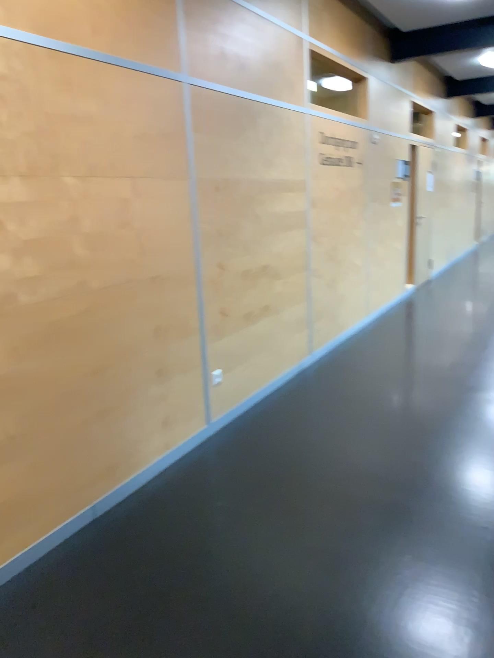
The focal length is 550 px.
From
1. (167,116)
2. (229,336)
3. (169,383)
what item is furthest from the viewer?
(229,336)

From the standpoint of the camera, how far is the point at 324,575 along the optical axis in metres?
2.08

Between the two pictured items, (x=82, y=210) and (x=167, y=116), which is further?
(x=167, y=116)

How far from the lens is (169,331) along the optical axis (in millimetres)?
3072

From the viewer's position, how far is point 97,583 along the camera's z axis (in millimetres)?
2102

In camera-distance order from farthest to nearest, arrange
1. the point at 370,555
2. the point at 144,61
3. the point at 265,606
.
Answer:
the point at 144,61 > the point at 370,555 > the point at 265,606

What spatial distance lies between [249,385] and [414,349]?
1744 millimetres

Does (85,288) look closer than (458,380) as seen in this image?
Yes

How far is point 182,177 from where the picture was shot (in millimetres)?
3074

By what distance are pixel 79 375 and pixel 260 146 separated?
2.22 metres

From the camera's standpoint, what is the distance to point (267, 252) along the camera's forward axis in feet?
13.4

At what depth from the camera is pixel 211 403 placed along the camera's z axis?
11.5 ft

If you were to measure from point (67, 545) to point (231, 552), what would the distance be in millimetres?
713

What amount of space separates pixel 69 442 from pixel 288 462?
1176 mm

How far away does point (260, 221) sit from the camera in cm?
395

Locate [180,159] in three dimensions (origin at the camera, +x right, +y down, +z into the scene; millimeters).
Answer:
(-365, -902, 3043)

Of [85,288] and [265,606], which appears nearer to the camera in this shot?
[265,606]

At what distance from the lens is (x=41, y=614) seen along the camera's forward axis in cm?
196

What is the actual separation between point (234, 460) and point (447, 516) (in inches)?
45.2

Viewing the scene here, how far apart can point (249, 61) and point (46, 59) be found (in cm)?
186

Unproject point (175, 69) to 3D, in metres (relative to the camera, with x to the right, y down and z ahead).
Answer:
(-0.38, -1.36, 2.95)

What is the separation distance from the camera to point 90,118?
2428 mm

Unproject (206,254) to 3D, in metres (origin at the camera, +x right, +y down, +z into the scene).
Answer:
(-0.24, -0.41, 3.34)
